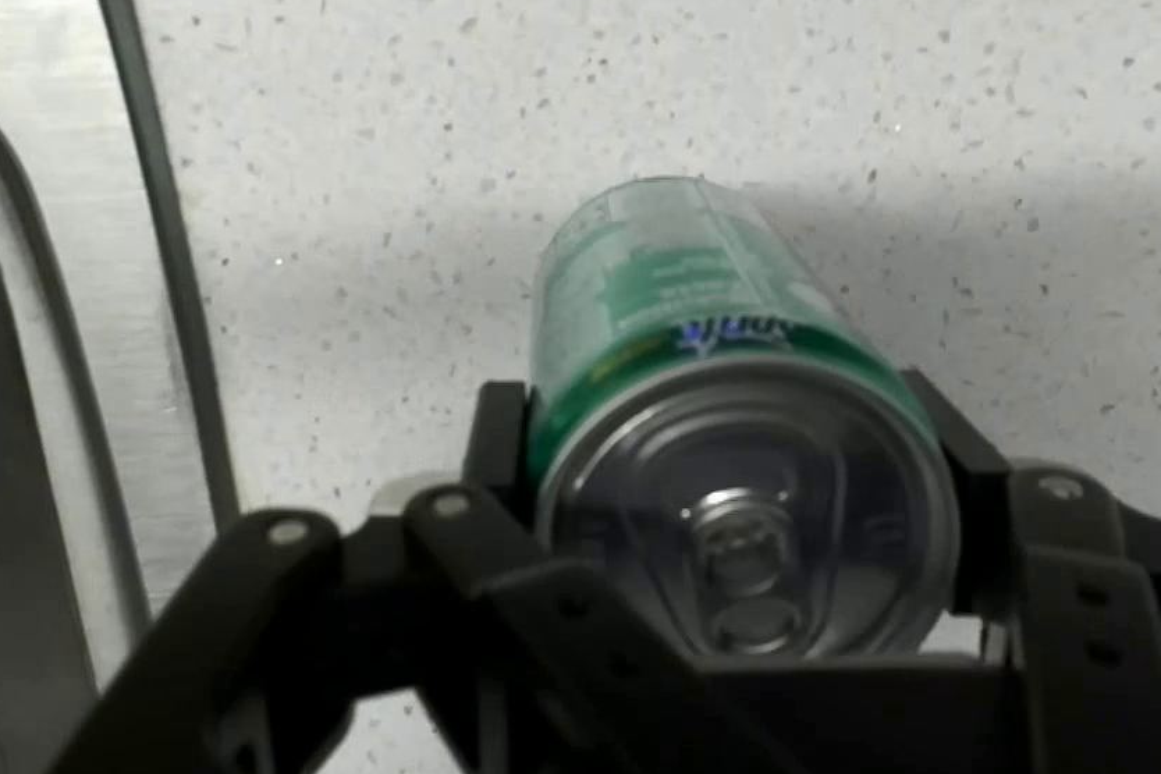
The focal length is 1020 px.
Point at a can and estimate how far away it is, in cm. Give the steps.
Pixel: (735, 455)
Edges: (531, 416), (926, 416)
Size in pixels = 926 - 531 = 395 px
True size ≈ 5.1 cm
Distance from the camera = focal length * true size / size in pixels = 1020 * 5.1 / 395 = 13.2 cm
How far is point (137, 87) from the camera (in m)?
0.243
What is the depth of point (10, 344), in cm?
27.2
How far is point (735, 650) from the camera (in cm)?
13.6
